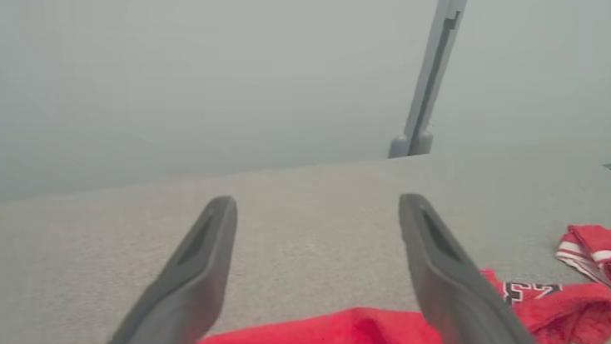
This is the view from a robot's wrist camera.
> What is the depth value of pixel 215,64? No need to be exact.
0.69 m.
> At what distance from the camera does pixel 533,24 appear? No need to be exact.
0.86 m.
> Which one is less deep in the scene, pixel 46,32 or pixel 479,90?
Pixel 46,32.
